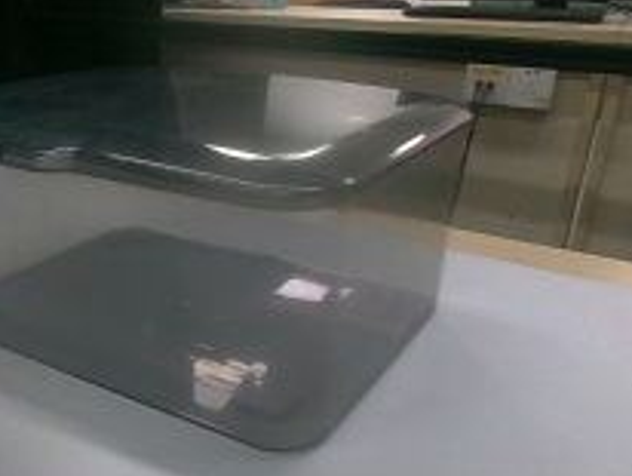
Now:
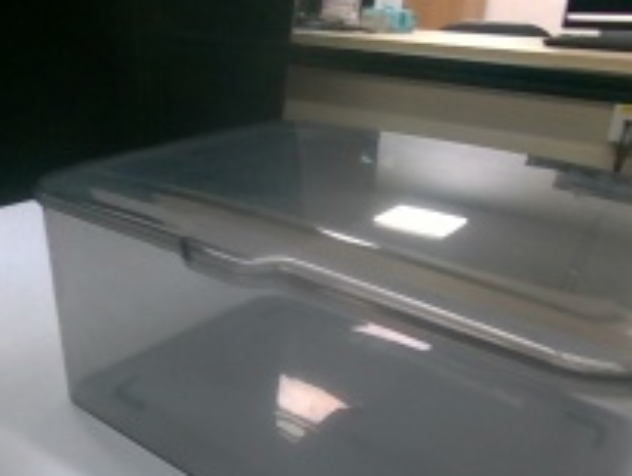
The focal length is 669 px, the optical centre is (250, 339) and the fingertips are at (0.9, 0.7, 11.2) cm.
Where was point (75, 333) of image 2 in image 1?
out of view
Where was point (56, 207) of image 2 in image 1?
out of view
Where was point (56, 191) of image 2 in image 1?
out of view
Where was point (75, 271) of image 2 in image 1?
out of view
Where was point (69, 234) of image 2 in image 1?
out of view
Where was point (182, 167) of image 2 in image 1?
[9, 98]
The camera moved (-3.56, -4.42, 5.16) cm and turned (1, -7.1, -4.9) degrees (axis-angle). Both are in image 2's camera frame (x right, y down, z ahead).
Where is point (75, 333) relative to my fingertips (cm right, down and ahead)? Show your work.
Match in image 1: out of view, so can't triangulate
Depth by eye ~ 28.1 cm
Right of the camera = (x - centre x) * depth / focal length = (75 - 250) * 28.1 / 669 = -7.4 cm
Down from the camera = (y - centre y) * depth / focal length = (333 - 339) * 28.1 / 669 = -0.3 cm
From the fingertips = (right, down, depth) - fingertips = (-7.4, -0.3, 28.1) - (0.9, 0.7, 11.2) = (-8.3, -1.0, 16.9) cm
Between the fingers? no
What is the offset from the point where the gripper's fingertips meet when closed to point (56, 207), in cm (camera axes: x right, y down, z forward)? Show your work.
Match in image 1: out of view, so can't triangulate
Depth by eye ~ 25.3 cm
Right of the camera = (x - centre x) * depth / focal length = (56 - 250) * 25.3 / 669 = -7.3 cm
Down from the camera = (y - centre y) * depth / focal length = (207 - 339) * 25.3 / 669 = -5.0 cm
From the fingertips = (right, down, depth) - fingertips = (-7.3, -5.0, 25.3) - (0.9, 0.7, 11.2) = (-8.2, -5.7, 14.1) cm
Between the fingers? no
